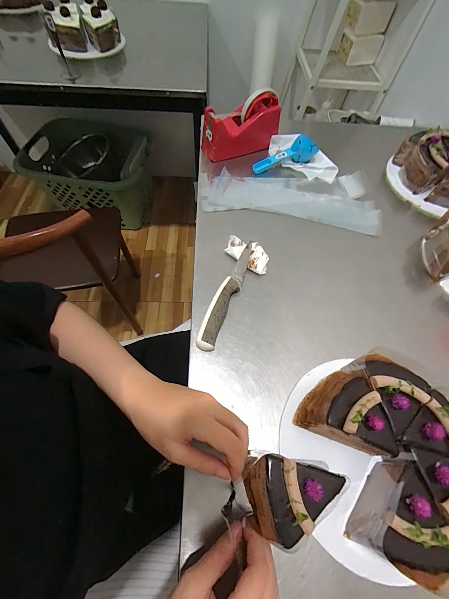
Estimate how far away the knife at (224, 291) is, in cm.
37.8
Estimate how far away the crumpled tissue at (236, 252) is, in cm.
41.8
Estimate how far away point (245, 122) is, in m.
0.48
